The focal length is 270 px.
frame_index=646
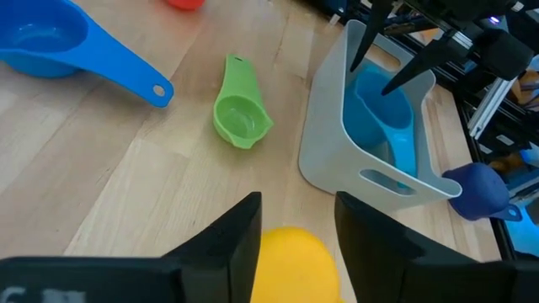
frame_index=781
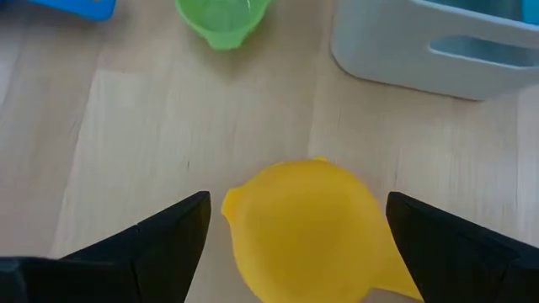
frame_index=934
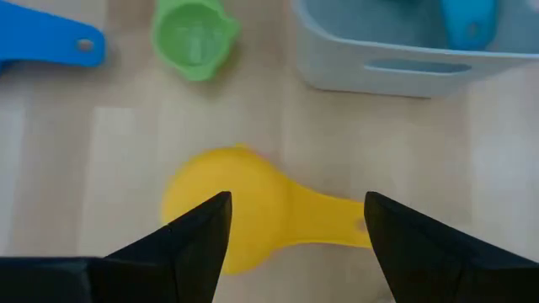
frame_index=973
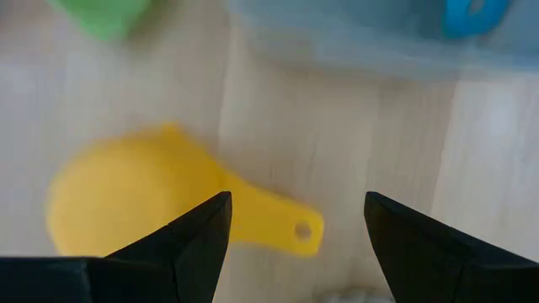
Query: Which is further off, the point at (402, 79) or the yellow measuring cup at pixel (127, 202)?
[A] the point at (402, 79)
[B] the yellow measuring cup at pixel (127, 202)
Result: [A]
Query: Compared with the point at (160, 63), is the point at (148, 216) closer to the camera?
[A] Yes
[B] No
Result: [A]
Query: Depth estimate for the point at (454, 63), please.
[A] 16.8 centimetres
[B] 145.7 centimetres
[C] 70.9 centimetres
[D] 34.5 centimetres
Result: [A]
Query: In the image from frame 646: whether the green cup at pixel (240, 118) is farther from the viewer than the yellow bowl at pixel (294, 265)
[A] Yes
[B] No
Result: [A]
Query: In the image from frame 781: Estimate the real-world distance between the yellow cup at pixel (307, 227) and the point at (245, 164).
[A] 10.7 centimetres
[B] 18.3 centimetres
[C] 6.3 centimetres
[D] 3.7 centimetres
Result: [C]
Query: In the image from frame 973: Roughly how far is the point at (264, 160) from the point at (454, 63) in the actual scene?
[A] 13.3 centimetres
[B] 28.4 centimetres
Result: [A]
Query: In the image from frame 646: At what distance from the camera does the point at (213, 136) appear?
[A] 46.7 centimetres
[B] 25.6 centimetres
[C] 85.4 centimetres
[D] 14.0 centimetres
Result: [B]
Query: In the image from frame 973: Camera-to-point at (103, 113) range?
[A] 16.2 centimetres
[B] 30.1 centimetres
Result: [A]
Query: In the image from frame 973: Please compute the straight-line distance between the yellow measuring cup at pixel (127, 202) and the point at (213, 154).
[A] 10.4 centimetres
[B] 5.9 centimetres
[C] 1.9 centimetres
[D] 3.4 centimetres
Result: [B]
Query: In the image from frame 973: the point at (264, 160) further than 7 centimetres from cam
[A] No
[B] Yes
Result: [B]
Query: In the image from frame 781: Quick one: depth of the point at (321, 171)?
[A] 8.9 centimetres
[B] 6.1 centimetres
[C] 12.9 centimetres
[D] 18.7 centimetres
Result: [C]
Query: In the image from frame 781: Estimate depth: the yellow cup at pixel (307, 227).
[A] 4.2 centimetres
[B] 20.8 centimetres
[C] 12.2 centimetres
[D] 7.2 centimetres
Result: [C]
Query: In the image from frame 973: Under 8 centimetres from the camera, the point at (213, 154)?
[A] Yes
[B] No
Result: [B]
